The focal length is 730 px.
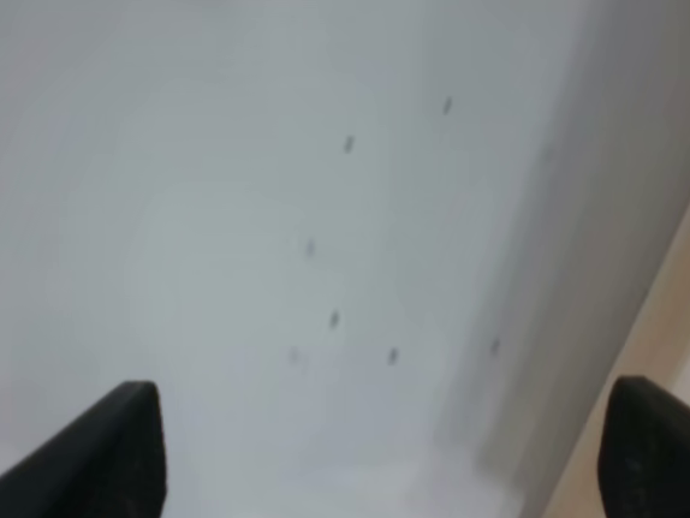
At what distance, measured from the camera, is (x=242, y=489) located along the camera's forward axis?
0.258 m

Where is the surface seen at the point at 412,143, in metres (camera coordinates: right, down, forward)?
(0.020, -0.033, 0.211)

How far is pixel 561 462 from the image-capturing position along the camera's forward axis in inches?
9.69

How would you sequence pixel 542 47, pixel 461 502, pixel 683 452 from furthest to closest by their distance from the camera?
1. pixel 461 502
2. pixel 542 47
3. pixel 683 452

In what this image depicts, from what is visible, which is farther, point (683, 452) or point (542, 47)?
point (542, 47)

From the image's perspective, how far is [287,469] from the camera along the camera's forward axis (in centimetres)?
25.4

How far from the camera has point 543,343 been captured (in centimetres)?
22.9

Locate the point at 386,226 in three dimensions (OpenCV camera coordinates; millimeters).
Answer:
(13, -10, 220)

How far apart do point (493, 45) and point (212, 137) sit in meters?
0.084

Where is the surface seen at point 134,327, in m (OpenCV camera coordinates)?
(-0.067, 0.022, 0.236)

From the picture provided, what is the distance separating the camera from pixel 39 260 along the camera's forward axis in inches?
9.02

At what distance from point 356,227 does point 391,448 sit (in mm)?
81

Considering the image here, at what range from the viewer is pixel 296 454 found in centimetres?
25.2

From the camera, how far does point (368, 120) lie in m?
0.209

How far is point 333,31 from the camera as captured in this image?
0.201 m

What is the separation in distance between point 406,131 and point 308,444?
112 mm

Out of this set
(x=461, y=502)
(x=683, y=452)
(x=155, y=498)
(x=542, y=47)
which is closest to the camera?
(x=683, y=452)

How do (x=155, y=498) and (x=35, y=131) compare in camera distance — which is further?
(x=35, y=131)

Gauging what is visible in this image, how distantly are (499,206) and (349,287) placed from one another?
5.2 centimetres

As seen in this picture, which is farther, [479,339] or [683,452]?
[479,339]

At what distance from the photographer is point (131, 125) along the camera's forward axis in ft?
0.699

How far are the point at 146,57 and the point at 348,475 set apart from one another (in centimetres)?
15.1

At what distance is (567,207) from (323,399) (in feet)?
0.328
